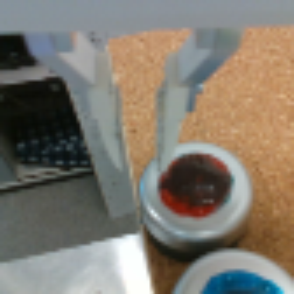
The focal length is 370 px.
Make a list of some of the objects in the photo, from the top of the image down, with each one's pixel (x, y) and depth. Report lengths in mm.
- silver round tin: [183, 232], 202 mm
- metal plate: [117, 264], 655 mm
- silver round tin: [194, 281], 182 mm

